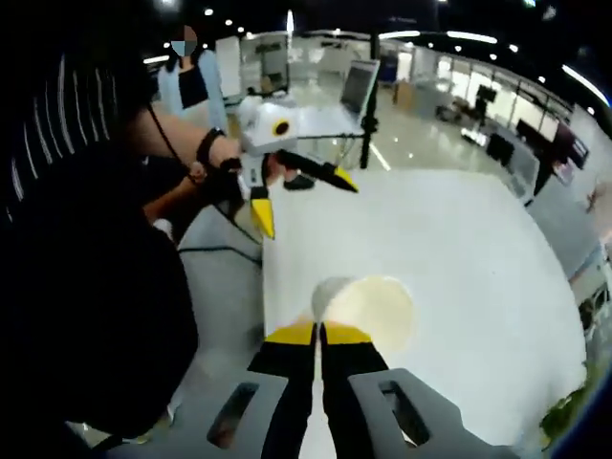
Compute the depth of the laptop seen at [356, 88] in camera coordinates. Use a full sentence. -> Judging by eye, the laptop seen at [356, 88] is 552mm from the camera.
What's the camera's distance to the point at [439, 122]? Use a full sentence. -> In this image, the depth of the point at [439, 122] is roughly 3839mm.
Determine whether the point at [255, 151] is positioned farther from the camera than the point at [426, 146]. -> No.
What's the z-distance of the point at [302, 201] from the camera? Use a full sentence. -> In this image, the depth of the point at [302, 201] is roughly 578mm.
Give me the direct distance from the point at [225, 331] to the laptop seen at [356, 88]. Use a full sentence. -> The segment joining the point at [225, 331] and the laptop seen at [356, 88] has a length of 758mm.
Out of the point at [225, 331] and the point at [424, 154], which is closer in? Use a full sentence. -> Between the point at [225, 331] and the point at [424, 154], the one more in the foreground is the point at [225, 331].
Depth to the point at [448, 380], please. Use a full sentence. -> Relative to the camera, the point at [448, 380] sits at a depth of 251mm.
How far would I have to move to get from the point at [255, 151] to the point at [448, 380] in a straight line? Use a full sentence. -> The distance separating the point at [255, 151] and the point at [448, 380] is roughly 523mm.
